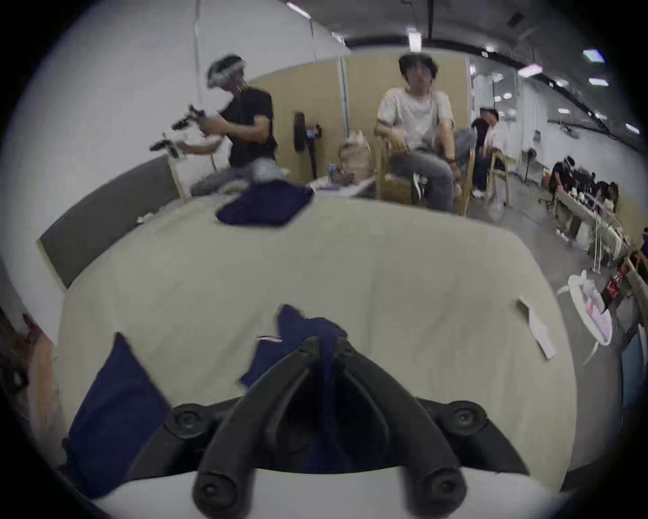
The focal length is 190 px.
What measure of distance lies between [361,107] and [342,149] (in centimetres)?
41.3

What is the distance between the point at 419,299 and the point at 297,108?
180.6 cm

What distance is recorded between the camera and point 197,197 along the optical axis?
107.2 cm

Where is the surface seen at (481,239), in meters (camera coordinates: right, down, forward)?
(0.446, -0.057, 0.425)

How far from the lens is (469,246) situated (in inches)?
15.78

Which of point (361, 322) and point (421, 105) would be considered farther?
point (421, 105)

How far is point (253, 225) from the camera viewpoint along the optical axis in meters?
0.562

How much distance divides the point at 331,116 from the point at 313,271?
5.153ft

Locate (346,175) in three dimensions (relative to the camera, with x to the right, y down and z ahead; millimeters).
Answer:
(164, -623, 1326)

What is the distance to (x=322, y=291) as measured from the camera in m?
0.327

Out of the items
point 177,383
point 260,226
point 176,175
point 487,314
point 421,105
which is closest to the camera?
point 177,383

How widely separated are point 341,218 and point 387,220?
0.447 ft

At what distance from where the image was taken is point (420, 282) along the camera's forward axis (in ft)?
1.061

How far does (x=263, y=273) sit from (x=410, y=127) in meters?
1.189

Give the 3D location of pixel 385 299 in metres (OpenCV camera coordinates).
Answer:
(0.101, 0.065, 0.301)

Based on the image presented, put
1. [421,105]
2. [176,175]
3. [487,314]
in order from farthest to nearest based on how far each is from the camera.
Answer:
[176,175] > [421,105] > [487,314]

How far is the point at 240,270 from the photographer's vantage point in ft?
1.286

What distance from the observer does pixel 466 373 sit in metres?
0.181

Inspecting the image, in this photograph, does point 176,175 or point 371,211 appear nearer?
point 371,211

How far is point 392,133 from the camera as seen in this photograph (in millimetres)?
846

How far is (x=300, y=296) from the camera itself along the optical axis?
0.322m

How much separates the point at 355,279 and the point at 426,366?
190mm

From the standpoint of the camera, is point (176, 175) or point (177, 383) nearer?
point (177, 383)
